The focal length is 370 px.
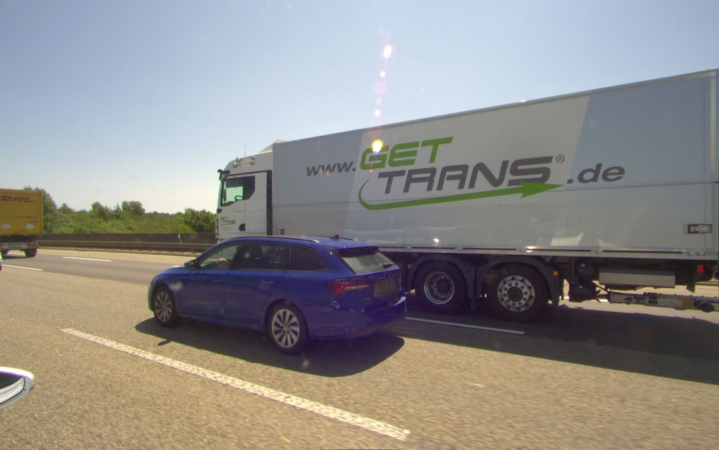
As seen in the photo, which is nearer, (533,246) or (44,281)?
(533,246)

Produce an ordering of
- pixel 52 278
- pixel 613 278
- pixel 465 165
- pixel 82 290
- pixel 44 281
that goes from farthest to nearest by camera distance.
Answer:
pixel 52 278, pixel 44 281, pixel 82 290, pixel 465 165, pixel 613 278

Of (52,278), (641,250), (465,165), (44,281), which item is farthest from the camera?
(52,278)

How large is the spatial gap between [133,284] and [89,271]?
514 cm

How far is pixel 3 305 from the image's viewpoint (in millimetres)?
7617

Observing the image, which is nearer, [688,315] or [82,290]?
[688,315]

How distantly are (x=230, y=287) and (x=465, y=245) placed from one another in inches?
158

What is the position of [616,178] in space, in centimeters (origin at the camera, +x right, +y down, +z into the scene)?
(388, -78, 556)

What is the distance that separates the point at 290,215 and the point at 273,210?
1.67ft

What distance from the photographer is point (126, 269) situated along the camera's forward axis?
49.0ft

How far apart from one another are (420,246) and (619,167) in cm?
335

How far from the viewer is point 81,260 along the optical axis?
1948 cm

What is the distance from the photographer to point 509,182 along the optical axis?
6.26 m

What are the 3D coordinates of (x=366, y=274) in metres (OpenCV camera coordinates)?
(0.08, 0.47, 4.22)

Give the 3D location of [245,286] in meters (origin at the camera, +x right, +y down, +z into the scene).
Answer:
(-1.56, 0.71, 4.98)

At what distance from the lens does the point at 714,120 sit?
4.94 metres

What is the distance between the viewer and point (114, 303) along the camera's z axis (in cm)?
788

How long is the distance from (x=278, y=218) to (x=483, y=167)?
488 cm

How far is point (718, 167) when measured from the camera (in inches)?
194

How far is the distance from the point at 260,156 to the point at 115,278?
690cm

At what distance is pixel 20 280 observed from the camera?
11528 mm

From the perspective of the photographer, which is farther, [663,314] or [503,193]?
[663,314]

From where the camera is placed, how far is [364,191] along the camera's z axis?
25.3ft
